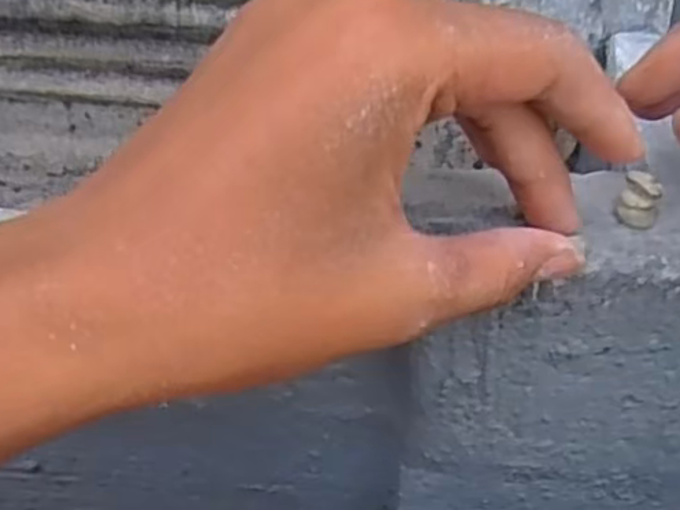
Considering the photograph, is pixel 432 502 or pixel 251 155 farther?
pixel 432 502

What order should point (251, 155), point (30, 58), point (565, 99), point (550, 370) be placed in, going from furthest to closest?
point (30, 58)
point (550, 370)
point (565, 99)
point (251, 155)

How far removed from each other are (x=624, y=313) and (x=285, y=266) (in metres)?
0.11

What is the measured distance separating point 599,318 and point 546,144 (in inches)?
2.23

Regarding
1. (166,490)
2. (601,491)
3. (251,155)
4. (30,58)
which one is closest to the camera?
(251,155)

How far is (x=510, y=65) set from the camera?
160 millimetres

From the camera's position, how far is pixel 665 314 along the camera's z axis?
0.726ft

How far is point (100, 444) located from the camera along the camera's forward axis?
11.87 inches

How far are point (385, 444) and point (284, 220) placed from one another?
0.15 metres

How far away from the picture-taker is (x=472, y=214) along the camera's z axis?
226 mm

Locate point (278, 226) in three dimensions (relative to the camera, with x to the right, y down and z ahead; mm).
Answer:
(-11, -5, 153)

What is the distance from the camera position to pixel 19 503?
32.7 centimetres

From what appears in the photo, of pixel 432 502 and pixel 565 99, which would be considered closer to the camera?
pixel 565 99

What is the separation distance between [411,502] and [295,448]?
4.5 centimetres

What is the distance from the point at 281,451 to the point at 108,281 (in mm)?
157

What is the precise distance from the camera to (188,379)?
15.8cm

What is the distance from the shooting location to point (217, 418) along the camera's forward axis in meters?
0.28

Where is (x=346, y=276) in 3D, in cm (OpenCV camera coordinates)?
(0.1, 0.4, 16.2)

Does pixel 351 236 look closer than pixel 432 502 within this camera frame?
Yes

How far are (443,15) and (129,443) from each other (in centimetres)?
20.9

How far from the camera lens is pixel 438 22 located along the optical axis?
15.1 centimetres

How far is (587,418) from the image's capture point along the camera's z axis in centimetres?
24.6

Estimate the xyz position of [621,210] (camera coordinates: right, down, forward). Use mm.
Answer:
(77, -12, 222)
